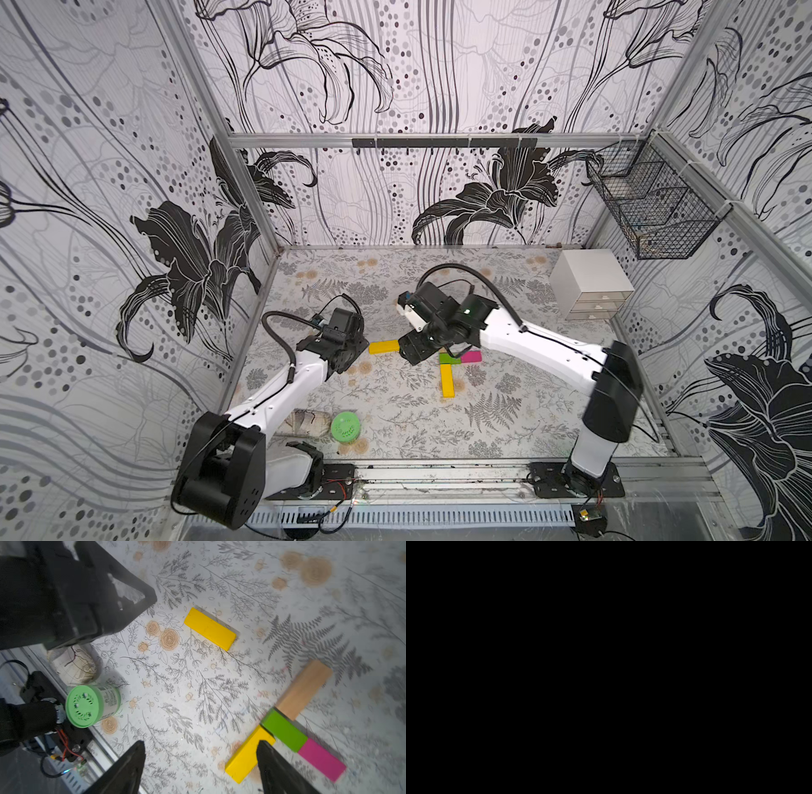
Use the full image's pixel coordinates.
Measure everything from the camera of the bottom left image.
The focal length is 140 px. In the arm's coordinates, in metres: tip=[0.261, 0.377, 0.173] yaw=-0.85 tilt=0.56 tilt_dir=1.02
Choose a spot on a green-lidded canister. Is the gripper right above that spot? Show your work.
Green-lidded canister: at (85, 705)
Where the gripper would land: (218, 705)
Offset right in the image: about -0.220 m
Offset up in the image: about -0.001 m
Image right, in the arm's axes = (cos(yaw), sin(yaw)) = (cos(-0.85), sin(-0.85)) = (0.660, -0.751)
Image up, in the arm's axes = (-sin(yaw), cos(yaw)) = (0.751, 0.660)
Move = offset right * image right + offset up * image up = -0.220 * (0.660, -0.751) + (-0.001) * (0.751, 0.660) = (-0.146, 0.165) m
Target = tip + move = (0.261, 0.377) + (-0.146, 0.165) = (0.115, 0.542) m
Length of the move = sqrt((-0.146)^2 + 0.165^2) = 0.220 m
Lined up (within 0.02 m)? 0.220 >= 0.02, so no
